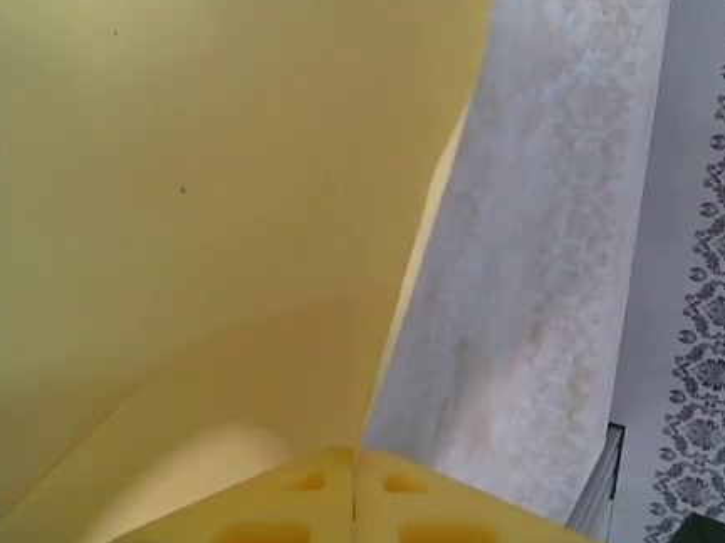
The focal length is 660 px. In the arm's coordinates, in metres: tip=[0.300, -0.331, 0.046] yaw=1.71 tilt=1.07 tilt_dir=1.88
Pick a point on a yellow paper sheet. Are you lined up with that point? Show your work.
Yellow paper sheet: at (150, 76)
Spot straight below the gripper: (193, 423)
Error right in the picture ≈ -0.004 m
Error up in the picture ≈ 0.056 m
Picture right, in the arm's axes = (cos(yaw), sin(yaw)) = (cos(1.71), sin(1.71)) = (-0.139, 0.990)
Picture up, in the arm's axes = (-sin(yaw), cos(yaw)) = (-0.990, -0.139)
Move = error right * picture right + error up * picture up = -0.004 * (-0.139, 0.990) + 0.056 * (-0.990, -0.139) = (-0.055, -0.012) m
New position = tip + move = (0.300, -0.331) + (-0.055, -0.012) = (0.245, -0.343) m
Length of the move = sqrt((-0.055)^2 + (-0.012)^2) = 0.056 m
Lined up (within 0.02 m)? 0.056 >= 0.02, so no
